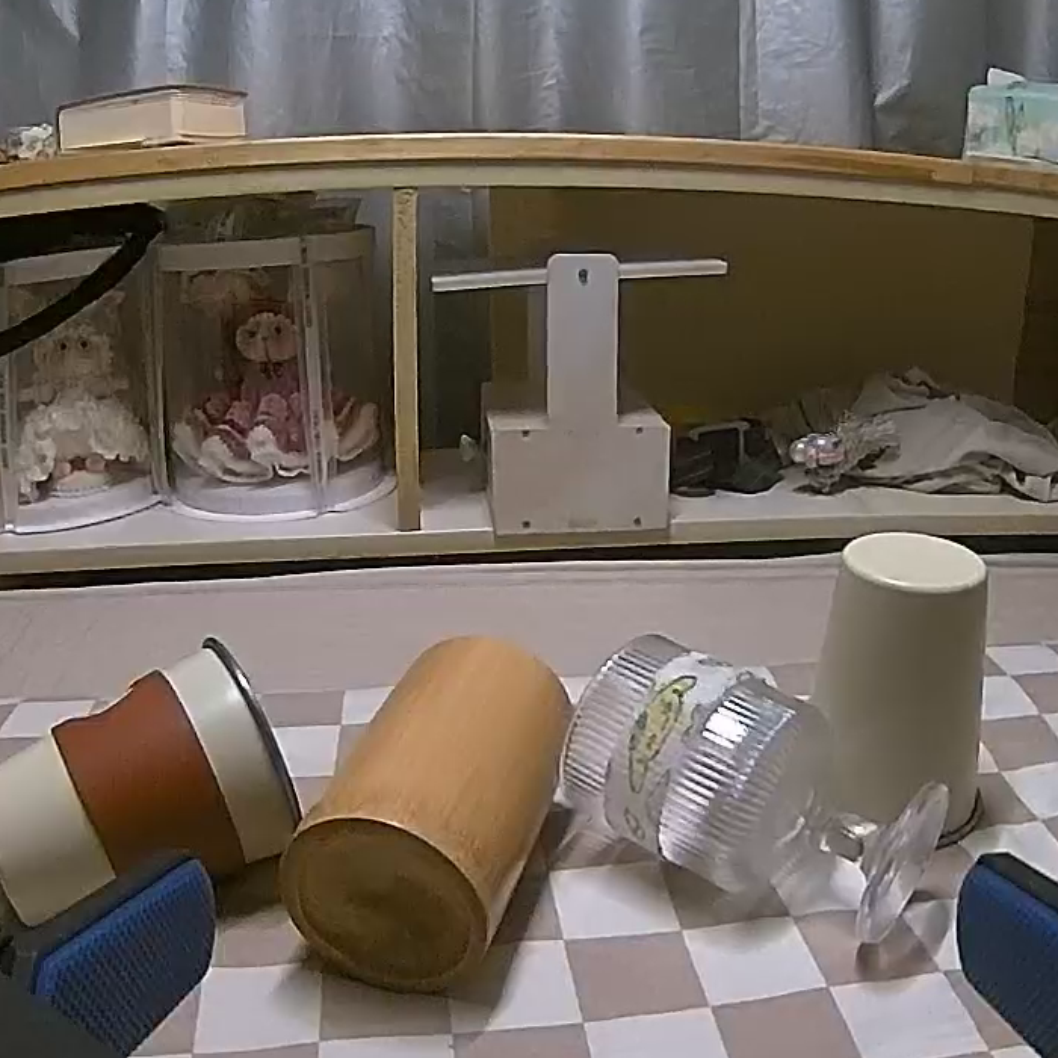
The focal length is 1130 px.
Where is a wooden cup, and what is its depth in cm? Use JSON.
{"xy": [399, 877], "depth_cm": 31.8}
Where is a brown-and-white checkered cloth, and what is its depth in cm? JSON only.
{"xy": [643, 1019], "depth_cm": 32.7}
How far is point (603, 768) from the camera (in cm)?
38.0
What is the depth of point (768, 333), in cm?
102.7
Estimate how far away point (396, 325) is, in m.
0.75
